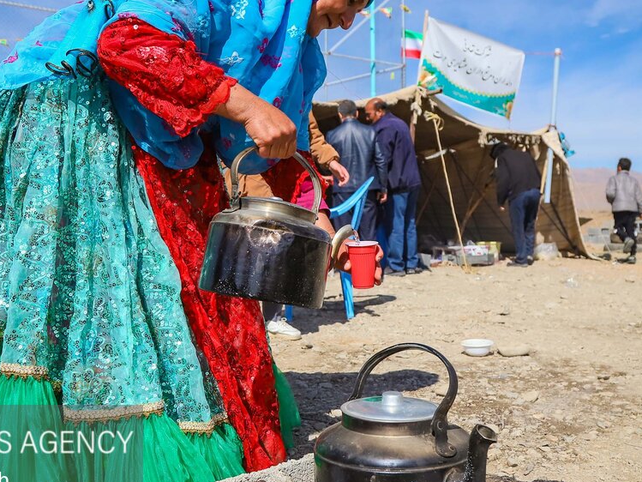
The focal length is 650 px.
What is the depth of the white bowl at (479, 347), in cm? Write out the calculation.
Edge pixels: (462, 347), (494, 347)
Actual size ≈ 20.8 cm
Apparent size = 494 - 462 = 32 px
Depth = focal length × actual size / apparent size = 650 × 20.8 / 32 = 422.5 cm
